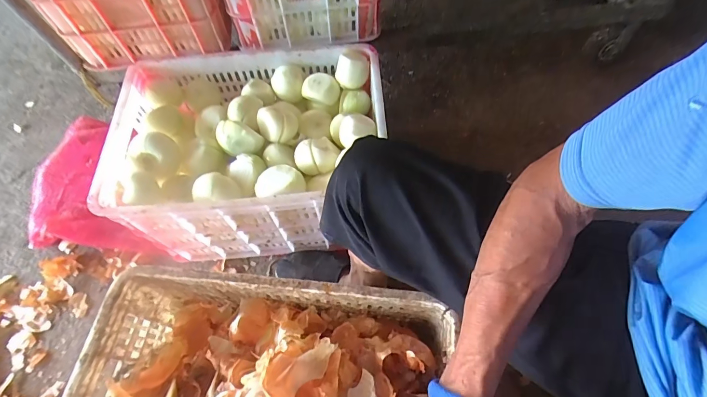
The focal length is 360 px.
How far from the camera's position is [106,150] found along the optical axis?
574 millimetres

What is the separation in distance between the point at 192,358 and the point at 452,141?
0.705m

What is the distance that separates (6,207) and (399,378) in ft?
2.947

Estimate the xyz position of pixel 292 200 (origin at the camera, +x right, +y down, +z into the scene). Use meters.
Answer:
(-0.097, 0.003, 0.572)

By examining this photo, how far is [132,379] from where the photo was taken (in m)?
0.501

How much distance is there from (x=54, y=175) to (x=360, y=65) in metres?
0.650

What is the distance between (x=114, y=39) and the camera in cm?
66.3

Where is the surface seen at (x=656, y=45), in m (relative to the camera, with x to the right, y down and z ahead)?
(0.704, -0.357, 0.842)

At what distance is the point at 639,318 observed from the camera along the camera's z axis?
1.088 feet

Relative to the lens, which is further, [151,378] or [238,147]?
[238,147]

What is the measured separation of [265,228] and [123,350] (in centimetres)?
27.8

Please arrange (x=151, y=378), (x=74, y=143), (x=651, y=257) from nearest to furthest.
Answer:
1. (x=651, y=257)
2. (x=151, y=378)
3. (x=74, y=143)

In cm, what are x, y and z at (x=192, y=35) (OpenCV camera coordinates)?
(-30.2, -30.4, 67.8)

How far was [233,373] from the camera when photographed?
49.7 centimetres

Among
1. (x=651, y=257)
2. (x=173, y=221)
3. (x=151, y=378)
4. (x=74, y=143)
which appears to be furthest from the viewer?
(x=74, y=143)

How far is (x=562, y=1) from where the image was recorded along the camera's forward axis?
0.782 meters

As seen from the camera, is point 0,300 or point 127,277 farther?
point 0,300

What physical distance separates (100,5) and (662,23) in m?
1.134

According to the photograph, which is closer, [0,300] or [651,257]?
[651,257]

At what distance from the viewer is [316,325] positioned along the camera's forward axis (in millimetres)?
563

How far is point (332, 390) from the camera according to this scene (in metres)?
0.465

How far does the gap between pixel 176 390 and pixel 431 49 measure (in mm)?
793

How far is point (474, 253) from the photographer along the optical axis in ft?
1.262
